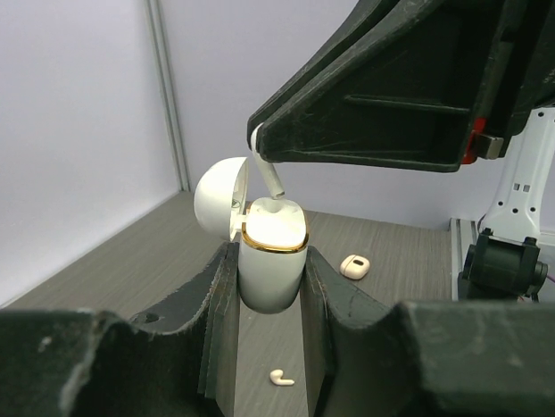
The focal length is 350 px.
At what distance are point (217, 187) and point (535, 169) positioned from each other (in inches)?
17.54

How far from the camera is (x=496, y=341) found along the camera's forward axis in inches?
1.29

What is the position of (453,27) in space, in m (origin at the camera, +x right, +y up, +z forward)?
(0.063, 0.065, 0.124)

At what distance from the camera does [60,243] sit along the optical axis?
28.32 inches

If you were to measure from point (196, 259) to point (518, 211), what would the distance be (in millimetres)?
541

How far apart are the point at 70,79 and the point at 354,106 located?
0.744 m

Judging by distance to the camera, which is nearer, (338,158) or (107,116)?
(338,158)

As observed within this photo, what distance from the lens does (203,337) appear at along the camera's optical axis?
6.3cm

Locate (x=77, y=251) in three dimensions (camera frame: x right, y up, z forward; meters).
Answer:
(-0.436, -0.093, 0.758)

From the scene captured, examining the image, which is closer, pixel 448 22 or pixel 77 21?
pixel 448 22

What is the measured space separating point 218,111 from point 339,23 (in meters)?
0.361

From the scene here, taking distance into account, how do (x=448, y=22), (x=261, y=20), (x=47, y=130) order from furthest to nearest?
(x=261, y=20) > (x=47, y=130) > (x=448, y=22)

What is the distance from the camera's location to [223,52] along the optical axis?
823 mm

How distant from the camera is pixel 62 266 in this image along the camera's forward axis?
72.2 cm

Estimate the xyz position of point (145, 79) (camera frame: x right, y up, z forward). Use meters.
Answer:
(-0.327, 0.319, 0.866)

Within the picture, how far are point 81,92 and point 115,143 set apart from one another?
0.133 meters

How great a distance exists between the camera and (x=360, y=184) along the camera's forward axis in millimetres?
819

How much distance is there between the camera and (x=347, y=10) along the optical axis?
2.237 feet

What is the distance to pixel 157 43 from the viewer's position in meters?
0.862

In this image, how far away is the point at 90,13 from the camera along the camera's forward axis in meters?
0.706

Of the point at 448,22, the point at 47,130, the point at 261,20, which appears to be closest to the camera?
the point at 448,22

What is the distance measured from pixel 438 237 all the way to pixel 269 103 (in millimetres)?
679
